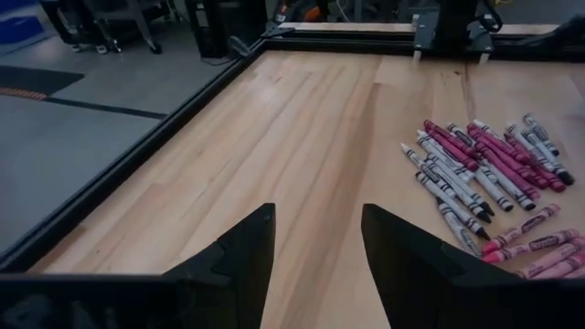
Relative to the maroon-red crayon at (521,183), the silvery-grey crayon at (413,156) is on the left in the image.
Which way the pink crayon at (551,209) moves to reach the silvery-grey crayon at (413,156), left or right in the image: left.
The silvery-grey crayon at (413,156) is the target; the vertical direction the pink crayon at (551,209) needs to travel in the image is up.
